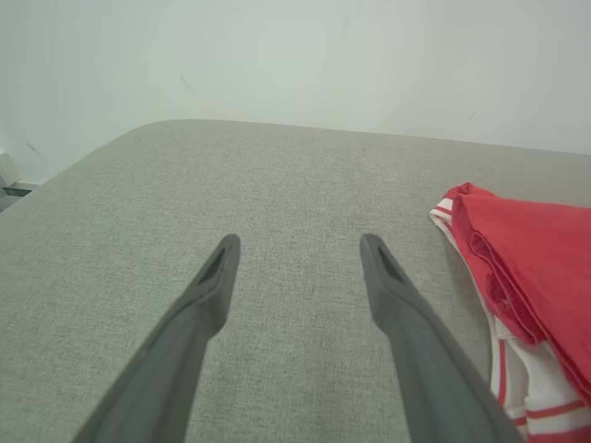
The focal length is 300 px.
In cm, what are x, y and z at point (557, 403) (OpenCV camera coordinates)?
(13.1, 9.1, 13.7)

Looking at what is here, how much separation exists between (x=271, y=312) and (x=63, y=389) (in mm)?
123

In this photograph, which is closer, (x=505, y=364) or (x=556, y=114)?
(x=505, y=364)

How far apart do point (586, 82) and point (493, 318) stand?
0.635 meters

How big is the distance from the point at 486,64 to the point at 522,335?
0.573 m

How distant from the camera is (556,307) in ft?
0.522

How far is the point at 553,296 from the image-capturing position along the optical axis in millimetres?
166

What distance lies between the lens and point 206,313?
7.9 centimetres

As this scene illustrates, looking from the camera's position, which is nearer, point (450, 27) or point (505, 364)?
point (505, 364)

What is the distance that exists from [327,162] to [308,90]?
0.331 metres

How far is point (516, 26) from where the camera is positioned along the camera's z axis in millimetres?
506

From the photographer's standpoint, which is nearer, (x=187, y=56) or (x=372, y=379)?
(x=372, y=379)

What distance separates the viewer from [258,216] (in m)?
0.259

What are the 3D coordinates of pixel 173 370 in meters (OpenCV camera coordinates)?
(-0.026, 0.032, 0.062)

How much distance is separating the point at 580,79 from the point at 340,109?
445mm

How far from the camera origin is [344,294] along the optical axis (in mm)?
200

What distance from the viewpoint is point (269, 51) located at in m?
0.578

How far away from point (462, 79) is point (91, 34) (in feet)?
2.397

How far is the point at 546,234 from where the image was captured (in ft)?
0.680

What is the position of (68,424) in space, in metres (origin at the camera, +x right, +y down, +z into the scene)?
(-0.118, 0.105, 0.144)

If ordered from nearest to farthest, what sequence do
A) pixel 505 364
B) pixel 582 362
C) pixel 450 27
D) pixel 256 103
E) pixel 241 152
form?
pixel 582 362 < pixel 505 364 < pixel 241 152 < pixel 450 27 < pixel 256 103

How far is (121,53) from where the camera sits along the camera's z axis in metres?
0.604

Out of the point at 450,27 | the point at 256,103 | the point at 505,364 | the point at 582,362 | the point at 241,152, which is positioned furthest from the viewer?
the point at 256,103
